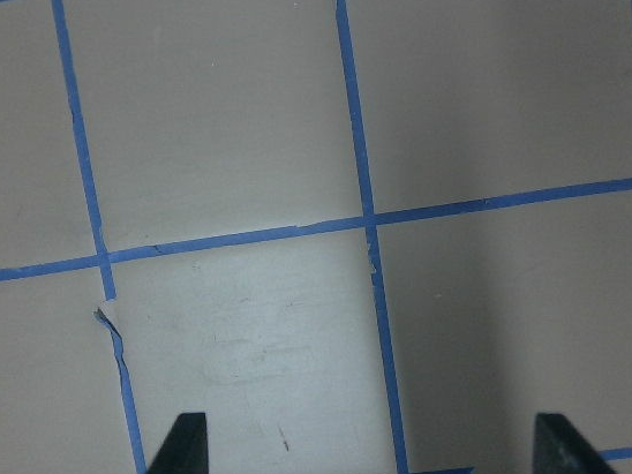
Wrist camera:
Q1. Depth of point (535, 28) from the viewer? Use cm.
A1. 43.8

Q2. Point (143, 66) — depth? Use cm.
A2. 46.2

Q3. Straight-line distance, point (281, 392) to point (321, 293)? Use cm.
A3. 9.9

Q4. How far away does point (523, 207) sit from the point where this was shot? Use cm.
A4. 45.5

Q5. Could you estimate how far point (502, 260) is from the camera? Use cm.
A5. 46.1

